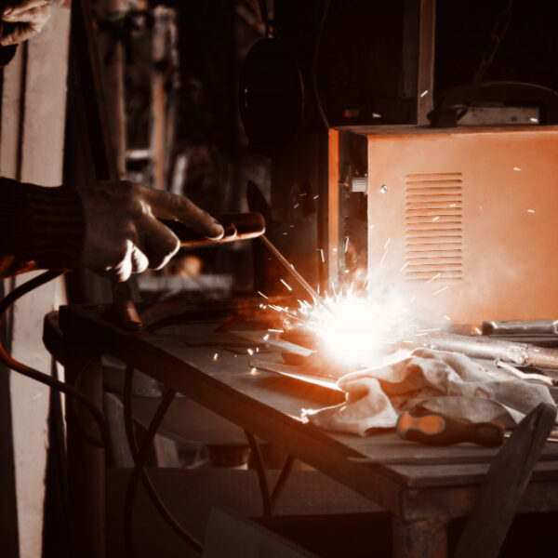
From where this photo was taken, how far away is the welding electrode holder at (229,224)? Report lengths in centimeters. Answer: 157.8cm from the camera.
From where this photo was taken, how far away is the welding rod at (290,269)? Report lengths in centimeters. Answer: 164.3cm from the camera.
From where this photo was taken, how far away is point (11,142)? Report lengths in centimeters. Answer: 233.1cm from the camera.
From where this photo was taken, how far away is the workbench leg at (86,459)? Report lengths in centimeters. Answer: 179.4cm from the camera.
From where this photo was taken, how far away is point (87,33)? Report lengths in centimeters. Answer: 216.8cm from the camera.
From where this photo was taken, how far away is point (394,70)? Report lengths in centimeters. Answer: 176.3cm from the camera.
